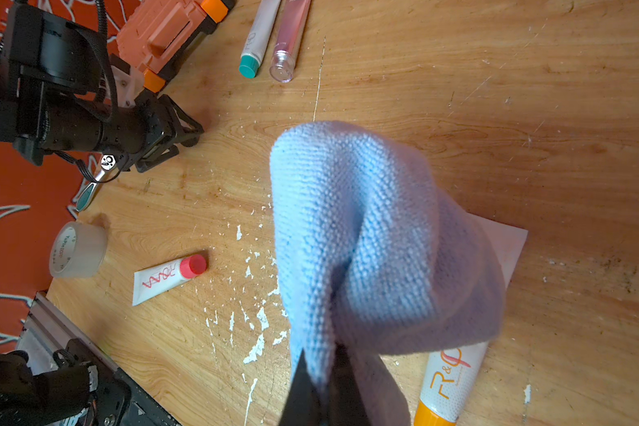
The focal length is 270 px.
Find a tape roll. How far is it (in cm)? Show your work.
Pixel: (82, 241)
Edges: (52, 247), (103, 256)
Size in the image = √((103 − 52)² + (256 − 247)²) = 52 px
Physical size ≈ 9.7 cm
Depth = focal length × physical size ÷ size in the image = 270 × 9.7 ÷ 52 = 50.4 cm
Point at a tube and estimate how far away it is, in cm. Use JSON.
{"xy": [252, 54], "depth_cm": 43.0}
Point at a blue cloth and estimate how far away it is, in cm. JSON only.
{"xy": [396, 222], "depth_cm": 8.2}
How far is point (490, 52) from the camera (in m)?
0.29
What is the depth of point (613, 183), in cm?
21.7
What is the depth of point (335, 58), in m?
0.38
